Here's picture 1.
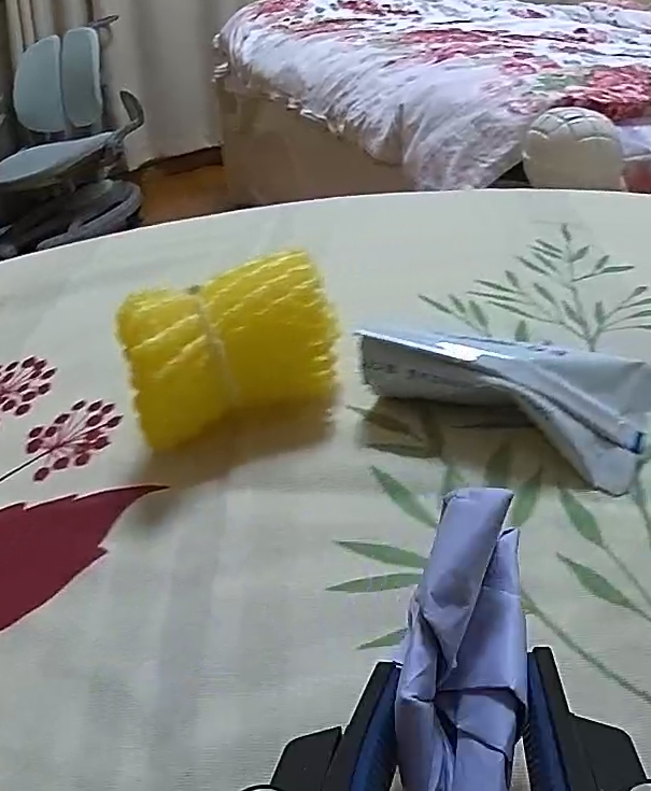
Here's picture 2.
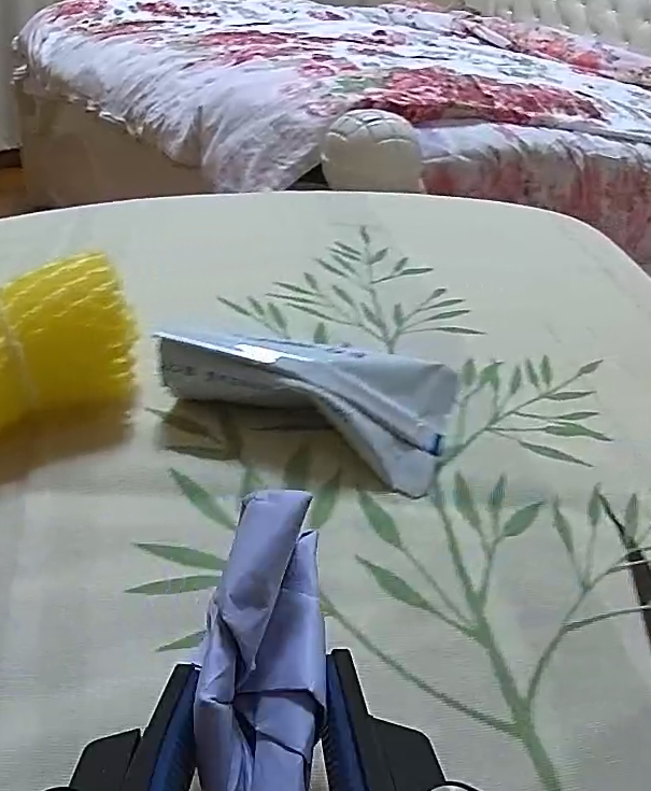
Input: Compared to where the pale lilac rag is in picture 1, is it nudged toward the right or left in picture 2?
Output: Left.
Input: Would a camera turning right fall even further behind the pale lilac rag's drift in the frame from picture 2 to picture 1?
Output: No.
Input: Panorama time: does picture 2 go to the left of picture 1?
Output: No.
